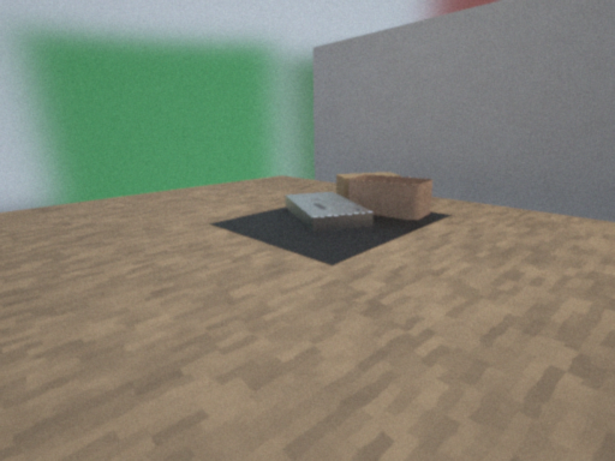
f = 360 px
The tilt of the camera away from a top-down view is 74°.
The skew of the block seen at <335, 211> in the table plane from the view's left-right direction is 74°.
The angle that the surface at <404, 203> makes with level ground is 90°.
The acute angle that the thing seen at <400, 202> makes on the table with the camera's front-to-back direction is 52°.
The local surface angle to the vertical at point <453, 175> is 0°.
